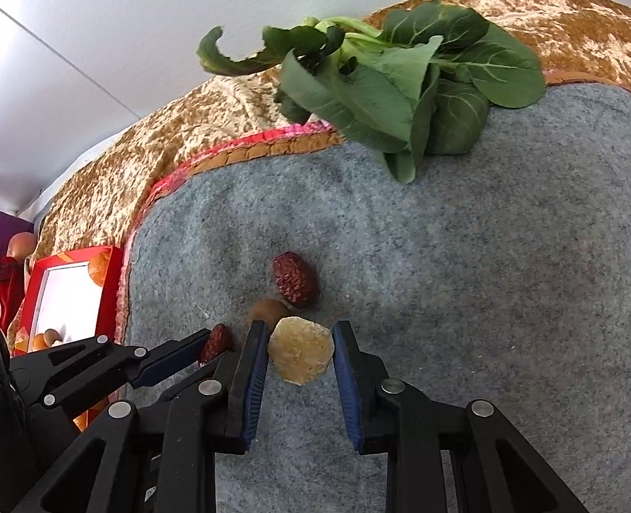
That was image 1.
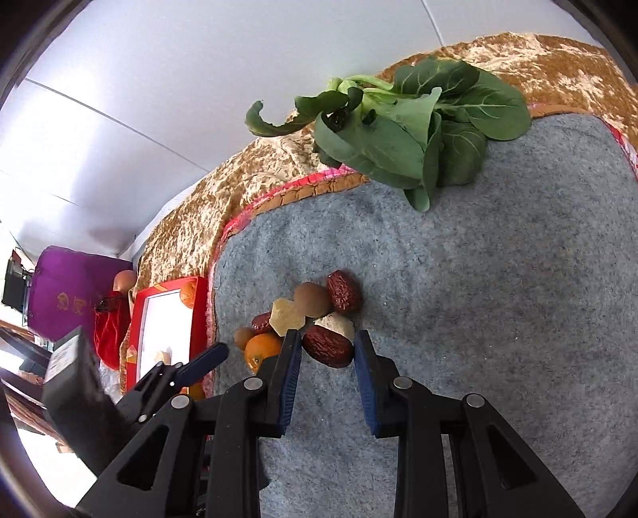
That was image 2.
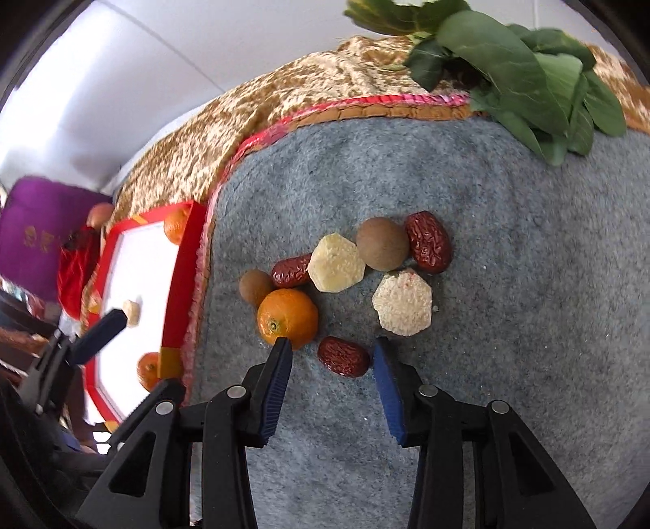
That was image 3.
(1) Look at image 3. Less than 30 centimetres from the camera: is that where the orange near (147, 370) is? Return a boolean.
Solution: True
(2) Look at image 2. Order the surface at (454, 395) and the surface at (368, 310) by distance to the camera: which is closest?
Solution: surface at (454, 395)
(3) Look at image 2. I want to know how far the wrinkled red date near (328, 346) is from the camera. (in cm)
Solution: 11.6
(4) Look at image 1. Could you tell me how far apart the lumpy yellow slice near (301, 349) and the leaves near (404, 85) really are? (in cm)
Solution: 11.8
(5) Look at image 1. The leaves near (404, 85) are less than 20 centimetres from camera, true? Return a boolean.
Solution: True
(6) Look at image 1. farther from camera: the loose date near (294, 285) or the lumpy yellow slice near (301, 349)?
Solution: loose date
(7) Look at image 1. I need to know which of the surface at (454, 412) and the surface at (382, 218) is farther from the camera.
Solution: surface at (382, 218)
